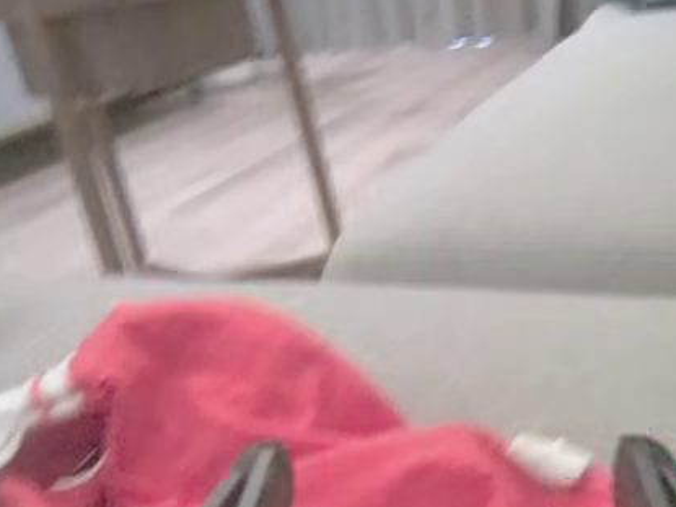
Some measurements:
Give me the range from the camera to the point at (201, 2). In m, please.
1.250 m
Give me the range from the camera to the point at (113, 0). In m, please.
1.162 m
Give me the range from the camera to the point at (155, 188). In m, please.
2.403 m
Give me the range from the camera to the point at (528, 344). In m, please.
0.412 m
Give me the range from the camera to the point at (500, 150). In m, please.
0.823 m
Give me the range from the camera to the point at (134, 41). In m, please.
1.209 m
